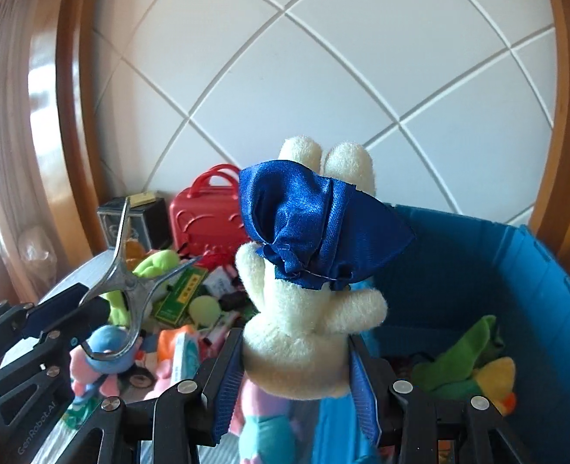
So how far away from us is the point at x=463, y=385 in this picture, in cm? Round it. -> 32 cm
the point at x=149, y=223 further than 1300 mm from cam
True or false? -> False
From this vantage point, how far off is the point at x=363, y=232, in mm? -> 88 mm
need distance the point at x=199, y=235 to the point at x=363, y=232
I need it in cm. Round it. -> 66 cm
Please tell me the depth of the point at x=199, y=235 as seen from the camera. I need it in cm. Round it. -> 70 cm
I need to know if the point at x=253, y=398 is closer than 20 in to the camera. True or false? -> True
